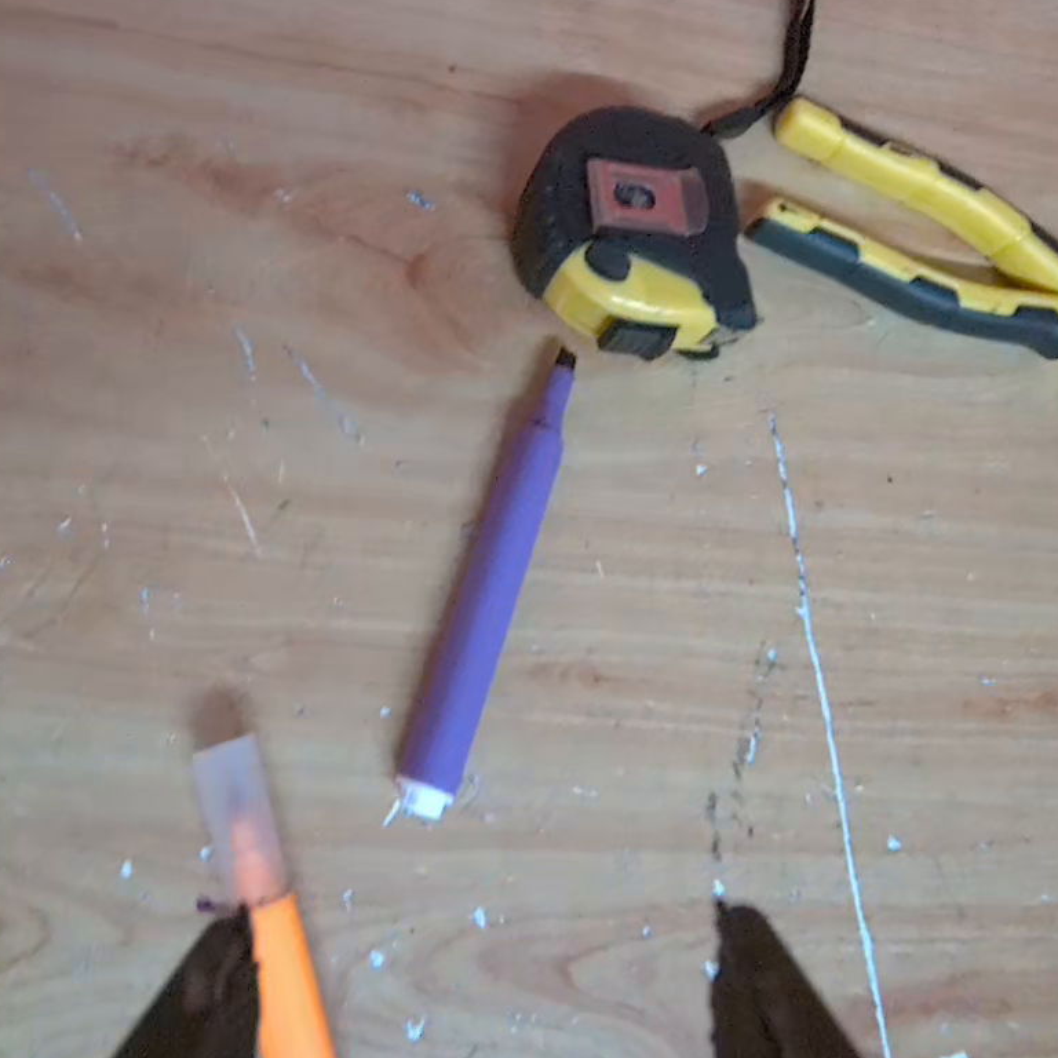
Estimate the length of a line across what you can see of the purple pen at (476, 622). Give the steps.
Actual size ~ 12.4 cm
Edge pixels: (416, 815), (563, 350)
Size in pixels = sqrt((563 - 416)**2 + (815 - 350)**2) = 488 px
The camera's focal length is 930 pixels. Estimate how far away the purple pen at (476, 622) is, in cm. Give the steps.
Depth = focal length * actual size / size in pixels = 930 * 12.4 / 488 = 23.6 cm
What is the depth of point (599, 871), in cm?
24.4
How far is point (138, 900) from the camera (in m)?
0.221
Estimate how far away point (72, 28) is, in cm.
27.2
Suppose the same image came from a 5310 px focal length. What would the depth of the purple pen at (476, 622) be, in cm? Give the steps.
Depth = focal length * actual size / size in pixels = 5310 * 12.4 / 488 = 134.9 cm
